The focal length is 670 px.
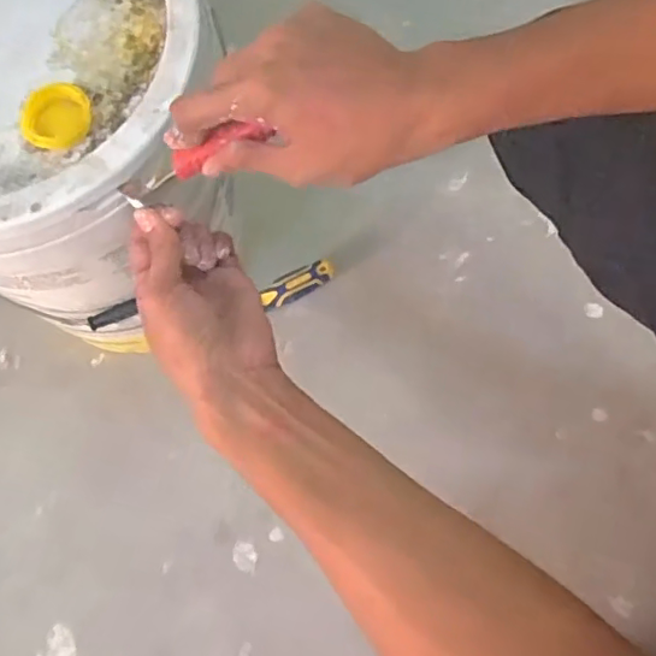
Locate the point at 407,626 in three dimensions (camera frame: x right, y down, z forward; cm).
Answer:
(3.7, 14.0, 32.4)

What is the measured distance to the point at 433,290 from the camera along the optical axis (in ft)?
2.538

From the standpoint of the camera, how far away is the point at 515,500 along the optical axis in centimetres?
71.5

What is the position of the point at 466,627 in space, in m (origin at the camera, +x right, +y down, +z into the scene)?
(0.064, 0.139, 0.319)

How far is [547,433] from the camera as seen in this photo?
734mm

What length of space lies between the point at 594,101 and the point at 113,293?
38.9 cm

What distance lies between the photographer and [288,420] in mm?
389

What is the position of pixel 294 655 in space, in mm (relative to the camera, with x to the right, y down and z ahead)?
(-33, 315, 665)

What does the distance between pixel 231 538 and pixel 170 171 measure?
423 millimetres

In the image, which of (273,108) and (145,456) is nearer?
(273,108)

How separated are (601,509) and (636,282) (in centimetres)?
34.2

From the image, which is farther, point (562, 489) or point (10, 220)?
point (562, 489)

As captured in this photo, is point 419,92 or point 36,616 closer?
point 419,92

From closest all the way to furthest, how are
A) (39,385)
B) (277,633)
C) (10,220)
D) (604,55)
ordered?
1. (604,55)
2. (10,220)
3. (277,633)
4. (39,385)

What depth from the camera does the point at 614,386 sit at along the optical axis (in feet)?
2.413

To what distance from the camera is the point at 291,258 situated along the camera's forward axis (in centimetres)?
75.2

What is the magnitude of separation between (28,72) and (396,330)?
463 millimetres

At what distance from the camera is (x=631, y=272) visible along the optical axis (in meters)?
0.452

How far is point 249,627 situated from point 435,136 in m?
0.527

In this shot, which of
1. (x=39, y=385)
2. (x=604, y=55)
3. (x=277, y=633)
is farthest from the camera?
(x=39, y=385)

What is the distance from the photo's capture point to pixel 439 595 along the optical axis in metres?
0.329

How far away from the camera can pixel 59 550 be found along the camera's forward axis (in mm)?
708

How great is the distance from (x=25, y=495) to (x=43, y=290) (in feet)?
0.993
